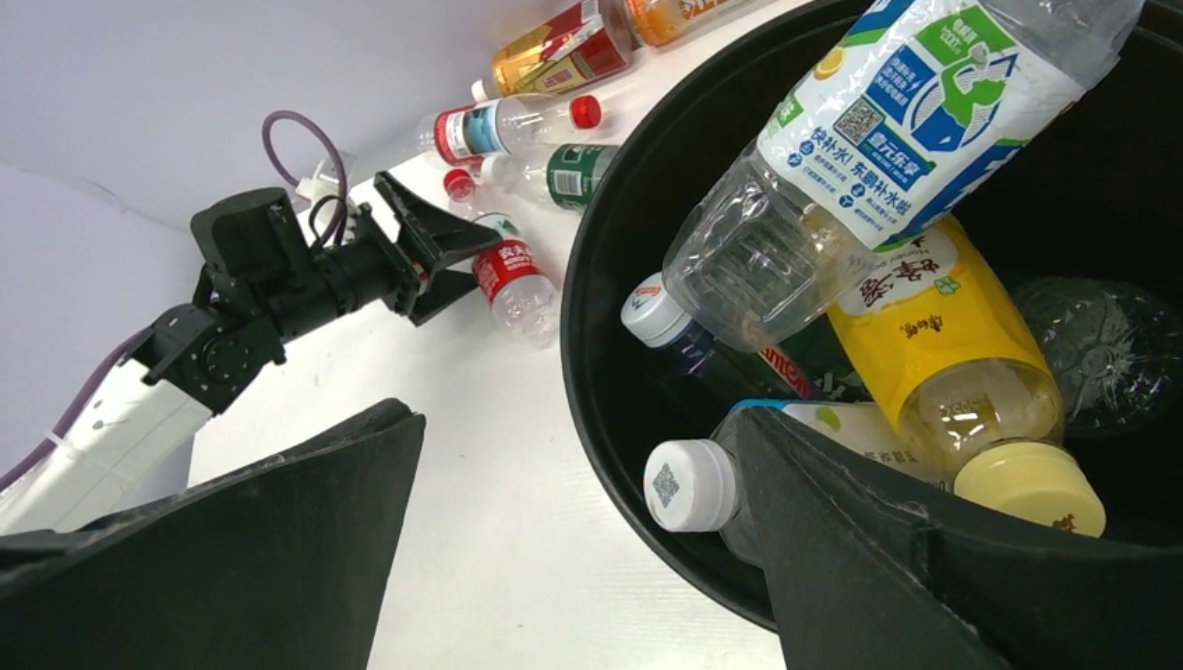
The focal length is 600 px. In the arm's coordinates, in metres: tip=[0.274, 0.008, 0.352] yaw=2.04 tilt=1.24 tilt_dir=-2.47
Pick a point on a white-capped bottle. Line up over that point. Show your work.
White-capped bottle: pixel (694, 485)
Spot straight below the gripper: (672, 436)
Gap right in the picture: about 0.008 m
Gap up in the picture: about -0.016 m
Picture right, in the arm's axes = (cos(yaw), sin(yaw)) = (cos(2.04), sin(2.04)) = (-0.452, 0.892)
Picture up, in the arm's axes = (-sin(yaw), cos(yaw)) = (-0.892, -0.452)
Move = gap right * picture right + gap up * picture up = 0.008 * (-0.452, 0.892) + (-0.016) * (-0.892, -0.452) = (0.011, 0.014) m
New position = tip + move = (0.274, 0.008) + (0.011, 0.014) = (0.285, 0.022) m
Distance to move = sqrt(0.011^2 + 0.014^2) = 0.018 m
Lined up before the move (within 0.02 m)? 0.018 < 0.02, so yes
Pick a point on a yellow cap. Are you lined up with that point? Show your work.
Yellow cap: pixel (1033, 489)
Spot straight below the gripper: (672, 436)
Gap right in the picture: about 0.096 m
Gap up in the picture: about -0.020 m
Picture right, in the arm's axes = (cos(yaw), sin(yaw)) = (cos(2.04), sin(2.04)) = (-0.452, 0.892)
Picture up, in the arm's axes = (-sin(yaw), cos(yaw)) = (-0.892, -0.452)
Move = gap right * picture right + gap up * picture up = 0.096 * (-0.452, 0.892) + (-0.020) * (-0.892, -0.452) = (-0.026, 0.095) m
New position = tip + move = (0.274, 0.008) + (-0.026, 0.095) = (0.248, 0.103) m
Distance to move = sqrt((-0.026)^2 + 0.095^2) = 0.098 m
Lined up (within 0.02 m)? 0.098 >= 0.02, so no
